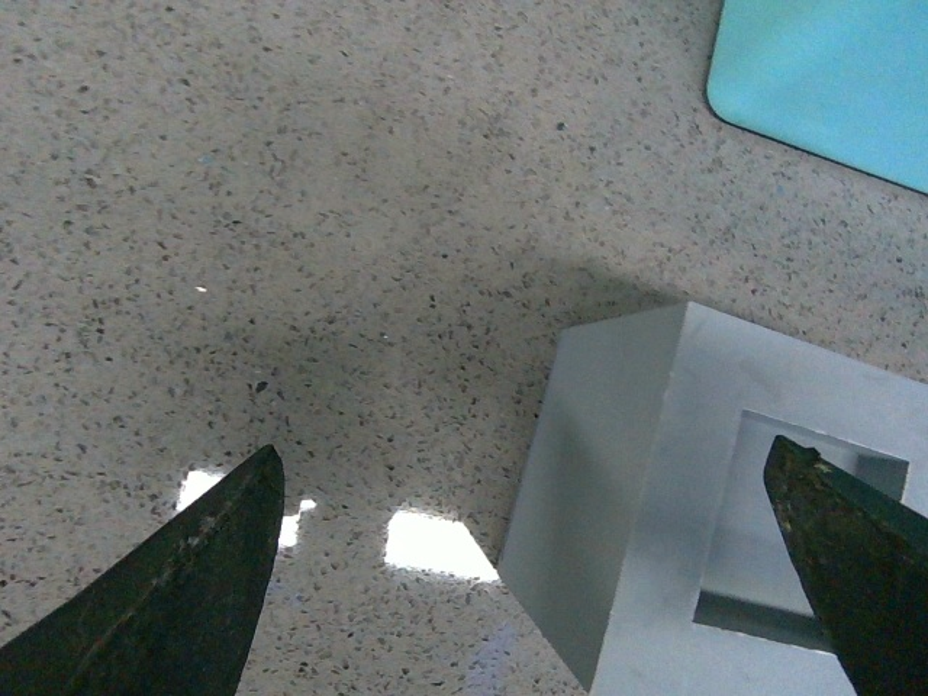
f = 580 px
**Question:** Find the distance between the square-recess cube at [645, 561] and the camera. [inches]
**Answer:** About 4.9 inches

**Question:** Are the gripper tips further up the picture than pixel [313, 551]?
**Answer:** Yes

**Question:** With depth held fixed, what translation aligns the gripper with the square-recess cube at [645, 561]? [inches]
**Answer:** 1.2 inches right; 1.3 inches down

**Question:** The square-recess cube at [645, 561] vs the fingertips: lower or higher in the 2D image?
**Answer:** Lower

